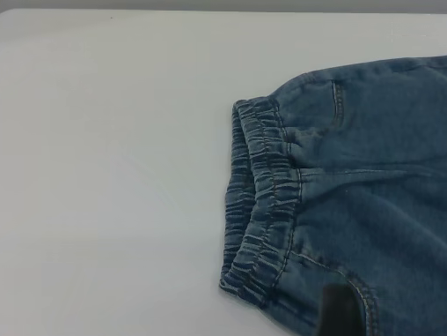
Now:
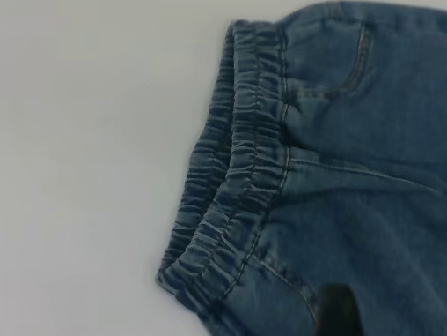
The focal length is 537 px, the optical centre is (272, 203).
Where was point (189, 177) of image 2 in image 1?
[228, 211]
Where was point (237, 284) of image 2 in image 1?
[284, 271]
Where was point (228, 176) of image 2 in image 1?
[257, 198]
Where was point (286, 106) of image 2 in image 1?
[289, 144]
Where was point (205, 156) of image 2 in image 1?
[236, 193]
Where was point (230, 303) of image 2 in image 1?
[282, 286]
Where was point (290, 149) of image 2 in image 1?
[300, 169]
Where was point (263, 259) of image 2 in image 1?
[301, 252]
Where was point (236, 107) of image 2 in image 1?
[251, 153]
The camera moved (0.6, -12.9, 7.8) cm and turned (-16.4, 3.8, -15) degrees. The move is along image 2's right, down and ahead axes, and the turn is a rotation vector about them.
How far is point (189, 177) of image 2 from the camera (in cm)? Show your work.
Match in image 1: (228, 211)
Lens distortion: small
Without the rotation = (228, 211) rotated by (16.4, -3.8, 15) degrees = (210, 37)
Parallax in y = 37 - 177 = -140 px
Pixels from centre = 37 - 203 = -166 px
Depth = (focal length · move down - pixels from centre · move ahead) / parallax = (537 · (-12.9) - (-166) · 7.8) / (-140) = (-6927.3 - (-1294.8)) / (-140) = -5632.5 / (-140) = 40.2 cm
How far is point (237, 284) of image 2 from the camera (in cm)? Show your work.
Match in image 1: (284, 271)
Lens distortion: small
Without the rotation = (284, 271) rotated by (16.4, -3.8, 15) degrees = (251, 114)
Parallax in y = 114 - 284 = -170 px
Pixels from centre = 114 - 203 = -89 px
Depth = (focal length · move down - pixels from centre · move ahead) / parallax = (537 · (-12.9) - (-89) · 7.8) / (-170) = (-6927.3 - (-694.2)) / (-170) = -6233.1 / (-170) = 36.7 cm
